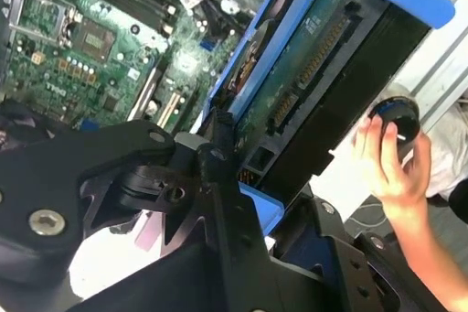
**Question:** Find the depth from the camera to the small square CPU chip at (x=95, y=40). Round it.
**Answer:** ~43 centimeters.

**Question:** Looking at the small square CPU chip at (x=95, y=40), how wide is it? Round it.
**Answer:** ~4 centimeters.

